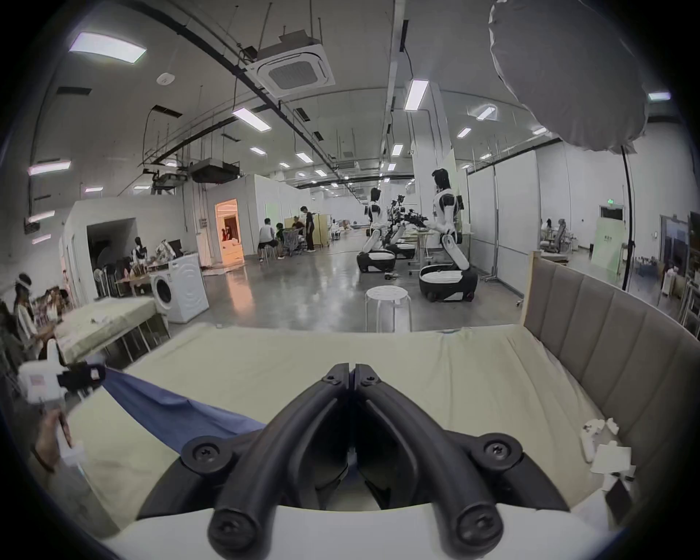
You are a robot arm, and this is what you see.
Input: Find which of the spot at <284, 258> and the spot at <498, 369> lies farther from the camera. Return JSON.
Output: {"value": "spot at <284, 258>"}
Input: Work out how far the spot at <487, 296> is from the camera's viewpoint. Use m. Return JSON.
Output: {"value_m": 2.34}
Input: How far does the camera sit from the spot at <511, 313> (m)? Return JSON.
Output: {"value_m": 1.80}
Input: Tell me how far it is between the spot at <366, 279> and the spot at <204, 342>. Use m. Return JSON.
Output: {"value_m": 2.97}
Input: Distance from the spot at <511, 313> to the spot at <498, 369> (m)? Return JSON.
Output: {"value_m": 1.74}
